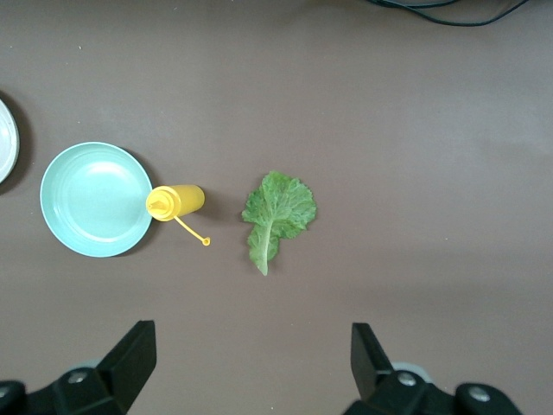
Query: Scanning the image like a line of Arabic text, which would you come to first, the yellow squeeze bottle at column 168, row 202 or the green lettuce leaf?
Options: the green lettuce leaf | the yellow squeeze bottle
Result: the green lettuce leaf
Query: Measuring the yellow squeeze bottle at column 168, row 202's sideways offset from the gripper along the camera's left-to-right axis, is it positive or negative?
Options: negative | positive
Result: negative
